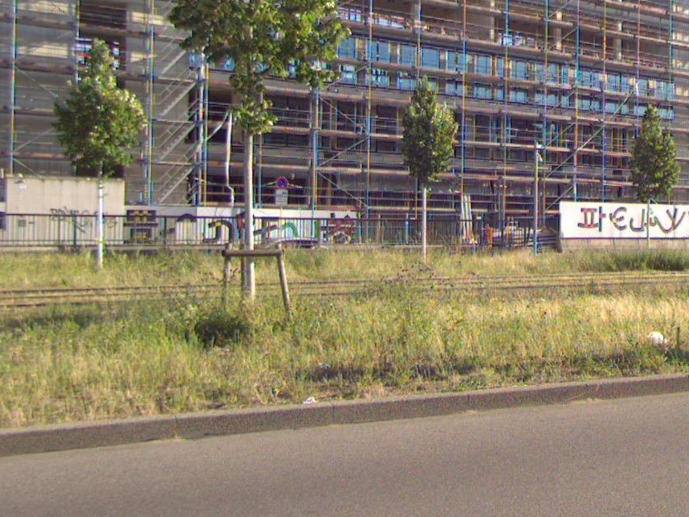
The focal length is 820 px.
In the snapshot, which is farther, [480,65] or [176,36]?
[480,65]

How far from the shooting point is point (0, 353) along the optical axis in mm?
8352

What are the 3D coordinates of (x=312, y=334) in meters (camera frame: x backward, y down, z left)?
(-8.66, 0.75, 0.29)

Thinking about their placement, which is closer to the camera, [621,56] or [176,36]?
[176,36]

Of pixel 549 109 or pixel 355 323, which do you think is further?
pixel 549 109

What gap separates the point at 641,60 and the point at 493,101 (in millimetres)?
13482

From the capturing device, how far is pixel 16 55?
1652 inches

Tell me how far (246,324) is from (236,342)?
0.53 m

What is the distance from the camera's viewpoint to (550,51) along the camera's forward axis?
52.5 metres

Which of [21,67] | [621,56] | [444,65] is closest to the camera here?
[21,67]

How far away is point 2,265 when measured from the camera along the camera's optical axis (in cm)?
2256

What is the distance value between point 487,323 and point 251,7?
4.68 m

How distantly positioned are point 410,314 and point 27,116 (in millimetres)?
37591

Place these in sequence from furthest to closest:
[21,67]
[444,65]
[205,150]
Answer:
[444,65] → [205,150] → [21,67]

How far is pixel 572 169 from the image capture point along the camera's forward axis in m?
52.4

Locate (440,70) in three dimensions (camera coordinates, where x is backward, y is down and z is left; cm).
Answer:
(-4986, -1112, -594)

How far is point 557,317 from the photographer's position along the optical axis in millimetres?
9996

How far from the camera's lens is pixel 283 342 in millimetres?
8087

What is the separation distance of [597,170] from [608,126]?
3.19 meters

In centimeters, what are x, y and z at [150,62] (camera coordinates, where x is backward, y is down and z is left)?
(-4415, -972, 971)

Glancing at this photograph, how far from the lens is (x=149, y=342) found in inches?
339

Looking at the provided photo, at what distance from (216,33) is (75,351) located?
392 centimetres

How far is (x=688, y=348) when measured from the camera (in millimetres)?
7209
